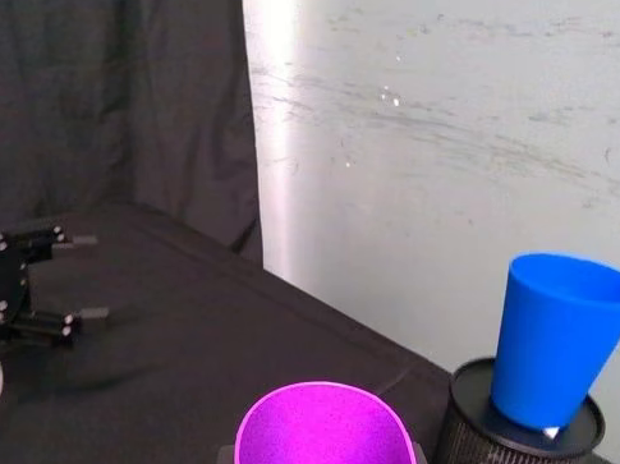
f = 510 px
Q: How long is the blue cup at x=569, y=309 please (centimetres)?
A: Approximately 10 centimetres.
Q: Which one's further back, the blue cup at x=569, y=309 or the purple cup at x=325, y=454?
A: The blue cup.
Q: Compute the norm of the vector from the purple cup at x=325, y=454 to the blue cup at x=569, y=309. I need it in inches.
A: Approximately 5 inches.
